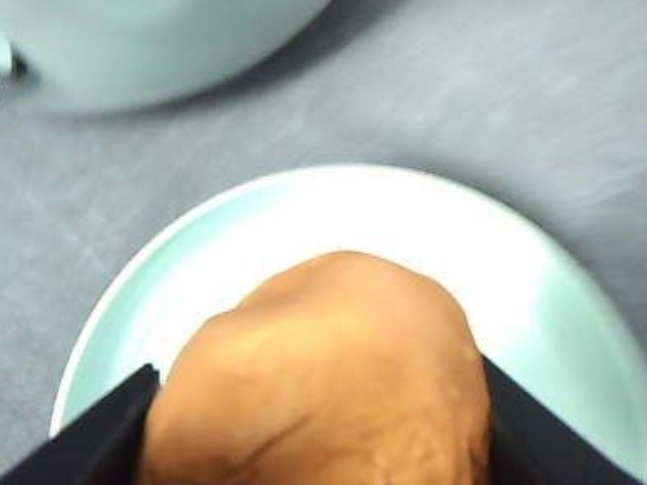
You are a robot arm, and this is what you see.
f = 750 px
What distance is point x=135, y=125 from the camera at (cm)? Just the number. 31.1
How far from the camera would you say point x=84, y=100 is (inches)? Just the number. 10.6
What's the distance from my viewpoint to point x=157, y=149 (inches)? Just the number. 12.1
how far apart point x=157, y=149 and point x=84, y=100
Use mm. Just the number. 45
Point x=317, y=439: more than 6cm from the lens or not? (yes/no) yes
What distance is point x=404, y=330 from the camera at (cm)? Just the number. 8.5
